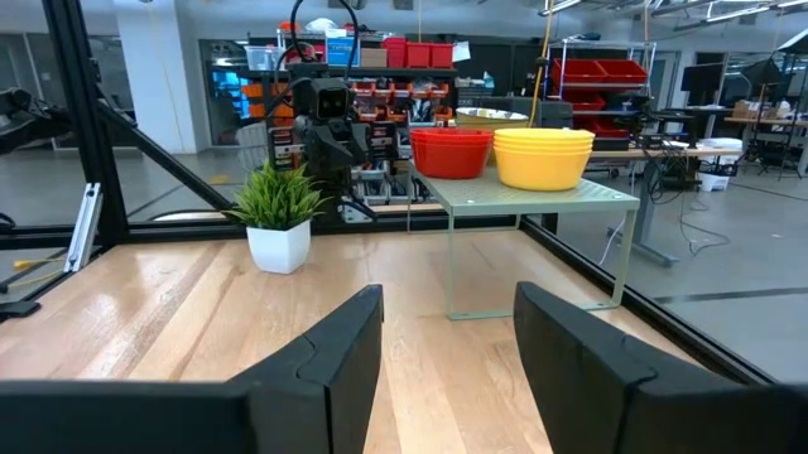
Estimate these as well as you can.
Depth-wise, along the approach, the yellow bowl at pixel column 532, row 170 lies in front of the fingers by 0.38 m.
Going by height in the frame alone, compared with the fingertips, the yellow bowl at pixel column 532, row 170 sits higher.
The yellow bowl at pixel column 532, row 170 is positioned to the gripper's right.
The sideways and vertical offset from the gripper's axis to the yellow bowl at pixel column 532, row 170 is 0.14 m to the right and 0.05 m down.
